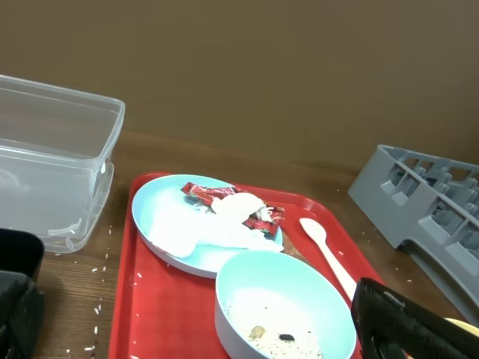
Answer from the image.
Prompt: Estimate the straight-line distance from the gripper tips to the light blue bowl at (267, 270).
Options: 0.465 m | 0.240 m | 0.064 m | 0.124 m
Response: 0.240 m

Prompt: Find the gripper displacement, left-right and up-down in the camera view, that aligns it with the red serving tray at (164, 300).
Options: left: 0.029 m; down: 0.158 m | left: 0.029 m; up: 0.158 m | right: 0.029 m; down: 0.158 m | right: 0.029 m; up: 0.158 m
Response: left: 0.029 m; down: 0.158 m

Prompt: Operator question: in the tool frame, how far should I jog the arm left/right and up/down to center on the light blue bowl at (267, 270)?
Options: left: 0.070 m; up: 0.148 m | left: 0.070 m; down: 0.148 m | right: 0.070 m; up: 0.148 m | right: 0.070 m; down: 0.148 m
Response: right: 0.070 m; down: 0.148 m

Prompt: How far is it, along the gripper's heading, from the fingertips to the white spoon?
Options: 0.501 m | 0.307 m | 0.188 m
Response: 0.307 m

